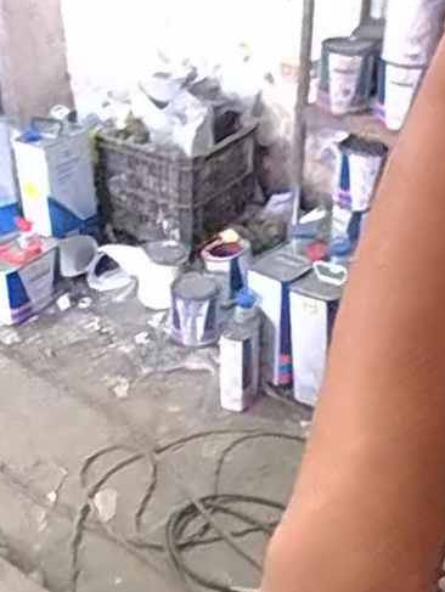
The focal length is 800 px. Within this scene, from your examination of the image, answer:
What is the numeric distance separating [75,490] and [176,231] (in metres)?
0.79

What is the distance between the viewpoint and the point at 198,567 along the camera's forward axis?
1249 millimetres

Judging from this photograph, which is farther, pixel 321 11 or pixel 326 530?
pixel 321 11

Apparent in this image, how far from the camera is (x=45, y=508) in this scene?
1.34m

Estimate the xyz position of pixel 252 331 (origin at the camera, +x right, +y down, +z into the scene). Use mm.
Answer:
(56, 66, 1515)

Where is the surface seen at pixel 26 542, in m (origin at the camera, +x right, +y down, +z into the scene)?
(-0.315, 0.396, 1.275)

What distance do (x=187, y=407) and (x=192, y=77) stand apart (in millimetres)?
969

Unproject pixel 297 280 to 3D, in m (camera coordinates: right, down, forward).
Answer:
(0.139, -0.029, 1.504)

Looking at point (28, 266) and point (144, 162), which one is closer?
point (28, 266)

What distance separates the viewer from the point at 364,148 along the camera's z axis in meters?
1.61

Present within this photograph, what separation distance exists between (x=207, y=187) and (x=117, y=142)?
0.831ft

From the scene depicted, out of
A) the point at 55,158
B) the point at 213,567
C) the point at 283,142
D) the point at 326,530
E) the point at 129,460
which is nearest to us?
the point at 326,530

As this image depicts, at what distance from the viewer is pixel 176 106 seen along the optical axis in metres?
2.06

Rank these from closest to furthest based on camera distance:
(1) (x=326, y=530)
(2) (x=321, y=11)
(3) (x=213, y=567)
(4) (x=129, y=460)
(1) (x=326, y=530)
(3) (x=213, y=567)
(4) (x=129, y=460)
(2) (x=321, y=11)

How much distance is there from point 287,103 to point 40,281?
0.82m

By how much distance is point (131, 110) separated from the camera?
81.25 inches

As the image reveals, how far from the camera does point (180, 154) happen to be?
6.379 feet

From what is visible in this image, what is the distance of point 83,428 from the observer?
4.933 ft

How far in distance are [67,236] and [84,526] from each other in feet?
2.57

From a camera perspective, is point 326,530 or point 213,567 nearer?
point 326,530

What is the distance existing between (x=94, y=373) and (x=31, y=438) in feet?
0.72

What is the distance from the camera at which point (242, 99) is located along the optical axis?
2116mm

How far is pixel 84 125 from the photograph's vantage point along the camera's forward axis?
1991 millimetres
